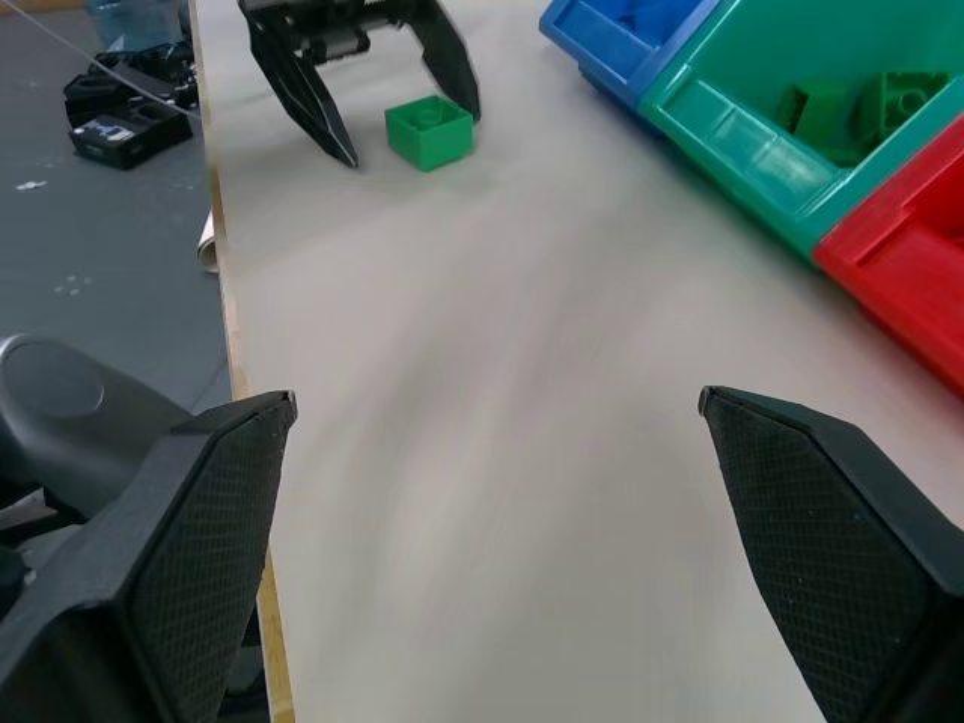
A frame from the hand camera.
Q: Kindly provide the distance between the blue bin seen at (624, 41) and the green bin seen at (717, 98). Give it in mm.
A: 69 mm
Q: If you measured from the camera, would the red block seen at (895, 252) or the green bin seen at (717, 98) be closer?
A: The red block
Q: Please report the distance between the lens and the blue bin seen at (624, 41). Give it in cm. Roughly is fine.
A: 29 cm
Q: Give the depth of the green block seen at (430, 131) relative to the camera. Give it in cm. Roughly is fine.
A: 27 cm
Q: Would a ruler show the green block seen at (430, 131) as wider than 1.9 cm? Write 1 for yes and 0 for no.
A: 1
